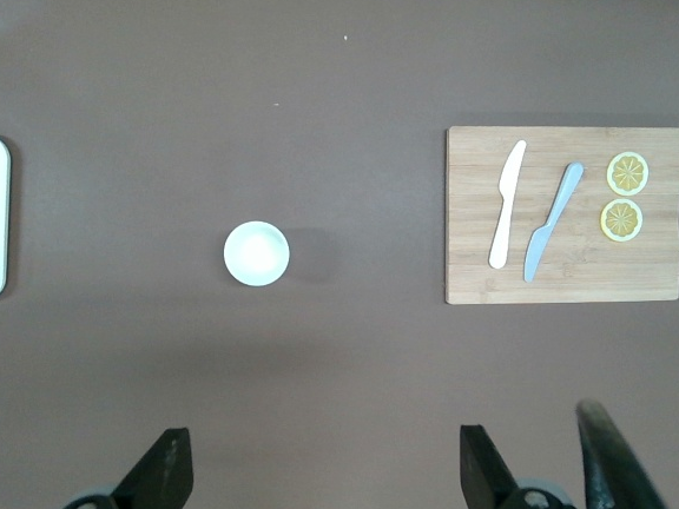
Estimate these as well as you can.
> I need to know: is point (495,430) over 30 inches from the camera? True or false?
false
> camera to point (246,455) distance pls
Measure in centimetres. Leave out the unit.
63.1
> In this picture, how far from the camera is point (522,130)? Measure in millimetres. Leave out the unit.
595
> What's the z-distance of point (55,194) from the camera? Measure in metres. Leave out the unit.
0.612
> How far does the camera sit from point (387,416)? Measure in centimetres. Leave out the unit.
63.0
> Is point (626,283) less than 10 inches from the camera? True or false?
false
